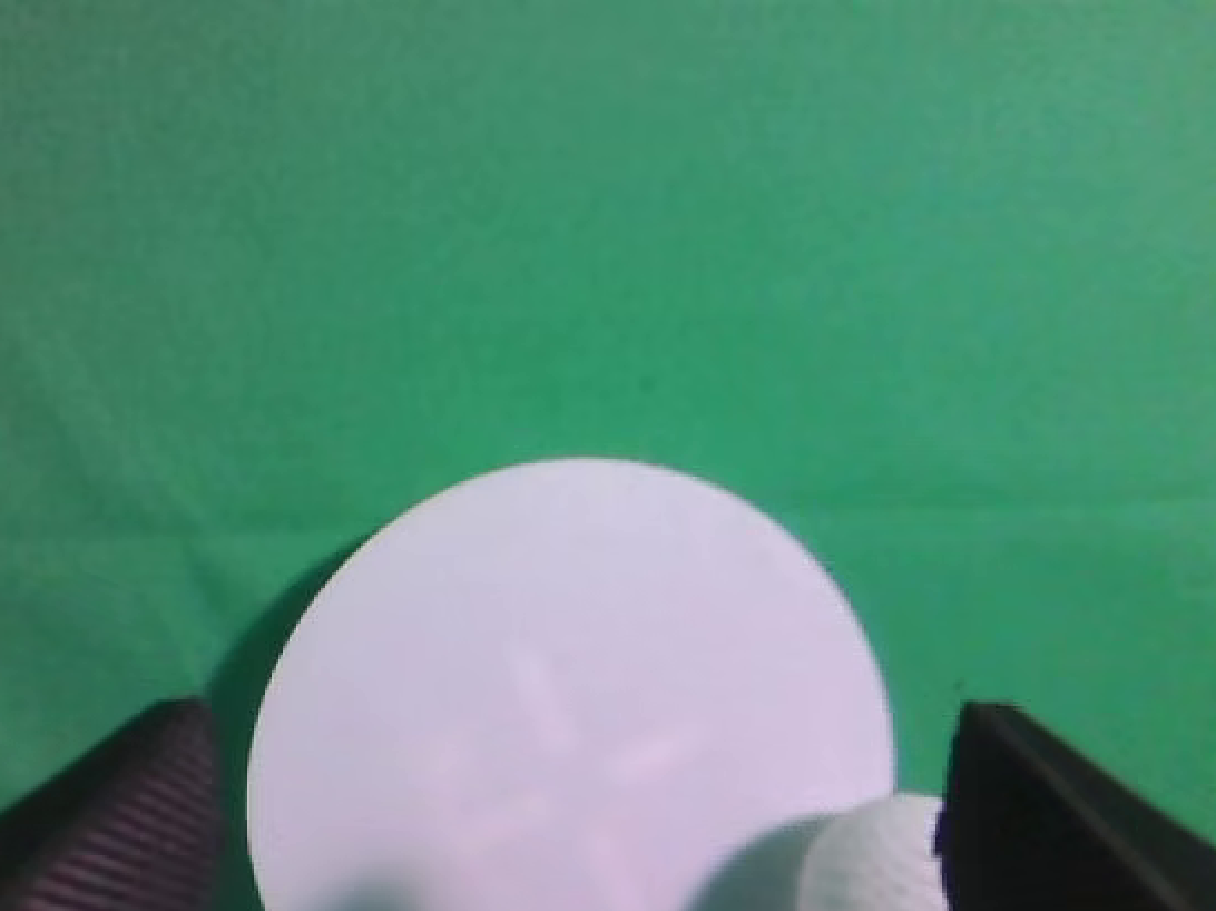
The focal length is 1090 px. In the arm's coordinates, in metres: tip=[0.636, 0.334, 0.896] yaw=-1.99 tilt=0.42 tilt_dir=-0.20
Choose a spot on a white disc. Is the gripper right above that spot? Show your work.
White disc: pixel (564, 711)
Going straight down, the gripper lands at: (623, 688)
Gap right in the image: about -0.011 m
Gap up in the image: about -0.005 m
Image right, in the arm's axes = (cos(yaw), sin(yaw)) = (cos(-1.99), sin(-1.99)) = (-0.407, -0.913)
Image up, in the arm's axes = (-sin(yaw), cos(yaw)) = (0.913, -0.407)
Move = gap right * image right + gap up * image up = -0.011 * (-0.407, -0.913) + (-0.005) * (0.913, -0.407) = (0.000, 0.012) m
Target = tip + move = (0.636, 0.334) + (0.000, 0.012) = (0.636, 0.346) m
Distance to move = sqrt(0.000^2 + 0.012^2) = 0.012 m
Lined up (within 0.02 m)? 0.012 < 0.02, so yes
